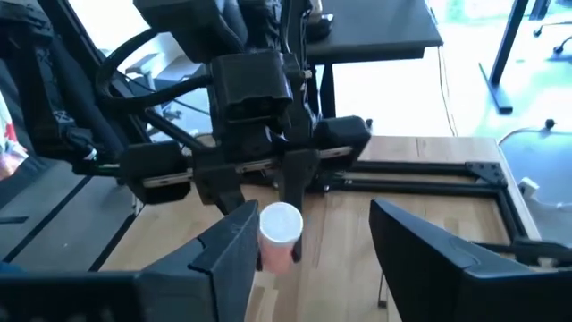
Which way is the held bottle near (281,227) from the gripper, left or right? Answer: Left, I think.
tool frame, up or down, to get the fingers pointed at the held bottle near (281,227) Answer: It's down in the gripper's frame.
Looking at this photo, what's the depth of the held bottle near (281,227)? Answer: Its depth is about 17.1 cm.
